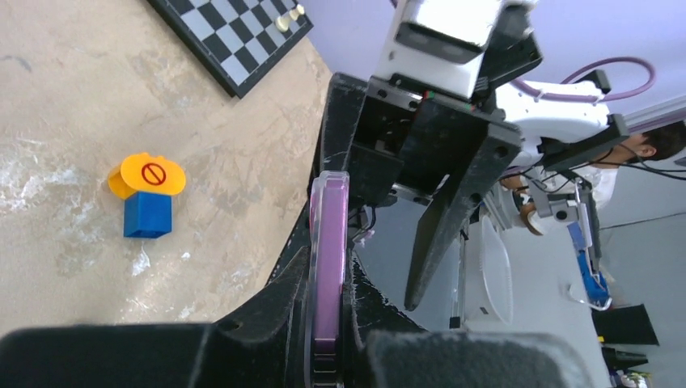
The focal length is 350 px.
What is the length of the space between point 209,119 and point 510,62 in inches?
14.44

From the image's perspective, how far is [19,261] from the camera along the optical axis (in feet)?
0.89

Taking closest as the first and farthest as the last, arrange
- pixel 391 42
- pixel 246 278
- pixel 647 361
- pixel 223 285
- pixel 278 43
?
pixel 391 42 → pixel 223 285 → pixel 246 278 → pixel 278 43 → pixel 647 361

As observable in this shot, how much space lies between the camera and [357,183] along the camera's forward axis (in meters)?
0.25

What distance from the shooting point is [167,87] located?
421 millimetres

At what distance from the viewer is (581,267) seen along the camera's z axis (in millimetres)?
2484

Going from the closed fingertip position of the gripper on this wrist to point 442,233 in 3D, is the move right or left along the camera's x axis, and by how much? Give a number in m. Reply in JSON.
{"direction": "right", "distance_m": 0.066}

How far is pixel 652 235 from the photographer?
2543 mm

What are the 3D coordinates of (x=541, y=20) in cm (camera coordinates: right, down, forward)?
(34.2, -31.3, 60.9)

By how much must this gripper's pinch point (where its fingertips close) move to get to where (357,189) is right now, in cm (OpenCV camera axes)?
(1.4, -3.0, 10.4)

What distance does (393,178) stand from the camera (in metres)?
0.24

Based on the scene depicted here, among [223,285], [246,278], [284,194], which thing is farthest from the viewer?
[284,194]

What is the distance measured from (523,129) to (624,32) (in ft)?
1.30

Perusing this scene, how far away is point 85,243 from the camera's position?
30.9 cm

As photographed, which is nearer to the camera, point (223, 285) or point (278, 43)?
point (223, 285)

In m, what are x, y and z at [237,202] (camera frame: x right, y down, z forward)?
(-0.146, 0.007, 0.455)

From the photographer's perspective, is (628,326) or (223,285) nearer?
(223,285)

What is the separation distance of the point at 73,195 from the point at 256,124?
26.4cm

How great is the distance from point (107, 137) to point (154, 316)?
0.19 metres

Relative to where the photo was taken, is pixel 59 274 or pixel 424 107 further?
pixel 59 274

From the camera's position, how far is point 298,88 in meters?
0.64

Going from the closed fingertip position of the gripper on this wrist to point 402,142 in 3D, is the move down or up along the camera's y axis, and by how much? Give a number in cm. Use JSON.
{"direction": "up", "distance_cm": 5.9}

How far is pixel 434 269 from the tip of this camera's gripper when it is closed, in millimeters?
93

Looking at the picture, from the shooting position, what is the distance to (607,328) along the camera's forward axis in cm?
214.2

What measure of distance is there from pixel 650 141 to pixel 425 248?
5.315 feet

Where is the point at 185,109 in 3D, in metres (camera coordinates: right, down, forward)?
(-0.203, -0.109, 0.432)

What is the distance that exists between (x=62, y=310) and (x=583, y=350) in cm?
249.0
